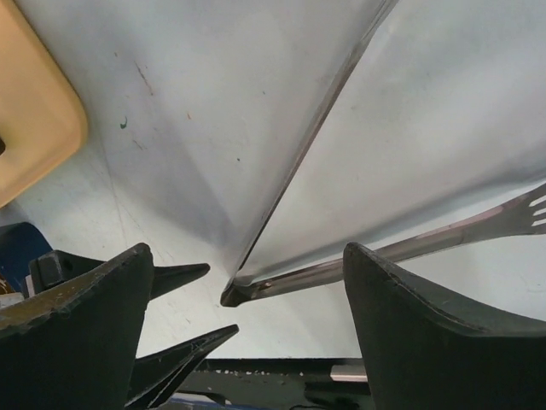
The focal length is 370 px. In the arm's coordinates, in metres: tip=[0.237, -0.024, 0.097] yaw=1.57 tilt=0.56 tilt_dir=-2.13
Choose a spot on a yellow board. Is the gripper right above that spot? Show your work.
Yellow board: pixel (17, 100)
Going straight down, the gripper lands at: (322, 156)
Offset right in the image: about -0.272 m
Offset up in the image: about -0.002 m
Image right, in the arm's axes = (cos(yaw), sin(yaw)) = (cos(1.57), sin(1.57)) = (0.001, 1.000)
Image up, in the arm's axes = (-sin(yaw), cos(yaw)) = (-1.000, 0.001)
Move = offset right * image right + offset up * image up = -0.272 * (0.001, 1.000) + (-0.002) * (-1.000, 0.001) = (0.002, -0.272) m
New position = tip + move = (0.237, -0.024) + (0.002, -0.272) = (0.239, -0.296) m
Distance to move = sqrt(0.002^2 + (-0.272)^2) = 0.272 m
Lined up (within 0.02 m)? 0.272 >= 0.02, so no
